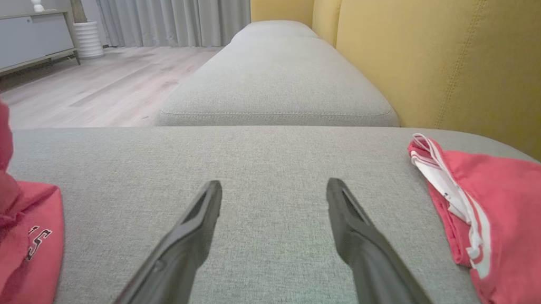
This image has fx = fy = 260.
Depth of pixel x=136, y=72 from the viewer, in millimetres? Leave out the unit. 2275
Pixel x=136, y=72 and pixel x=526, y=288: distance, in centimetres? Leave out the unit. 262.2
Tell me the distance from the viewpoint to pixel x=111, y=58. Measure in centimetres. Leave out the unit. 288.7
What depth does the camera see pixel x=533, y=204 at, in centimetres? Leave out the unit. 19.3
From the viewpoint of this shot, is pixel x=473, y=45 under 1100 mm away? yes
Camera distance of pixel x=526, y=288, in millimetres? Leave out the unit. 145
